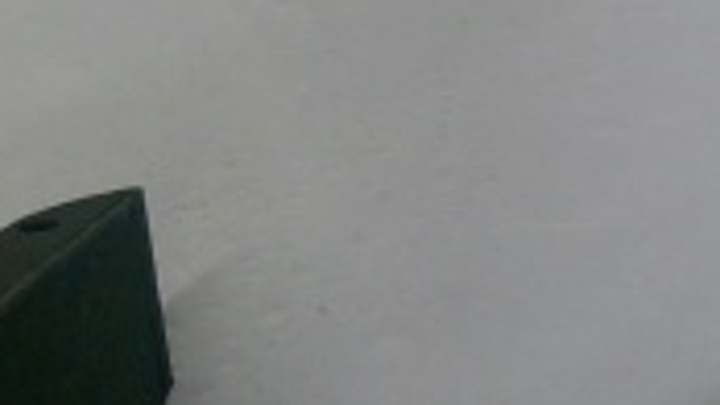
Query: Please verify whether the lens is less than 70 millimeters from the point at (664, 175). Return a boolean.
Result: False
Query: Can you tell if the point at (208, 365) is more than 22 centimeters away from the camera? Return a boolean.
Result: False
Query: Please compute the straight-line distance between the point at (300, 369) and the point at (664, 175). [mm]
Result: 49 millimeters
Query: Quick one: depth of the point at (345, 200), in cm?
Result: 10.9 centimeters
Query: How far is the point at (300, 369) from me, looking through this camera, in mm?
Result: 100 millimeters
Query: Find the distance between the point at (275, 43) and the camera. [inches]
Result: 4.8 inches
